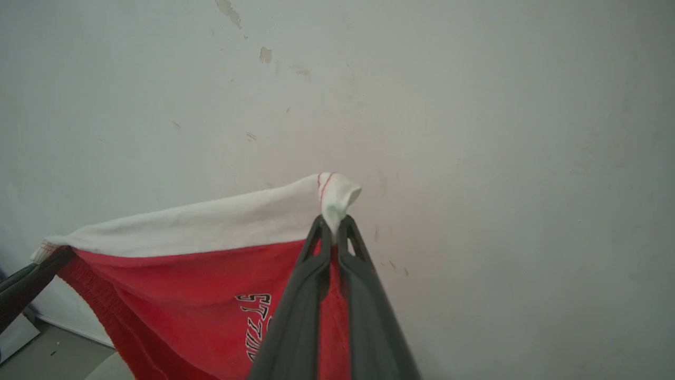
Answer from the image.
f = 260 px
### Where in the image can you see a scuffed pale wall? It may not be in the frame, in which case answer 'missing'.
474,131

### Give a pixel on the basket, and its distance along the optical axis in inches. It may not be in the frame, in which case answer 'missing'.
missing

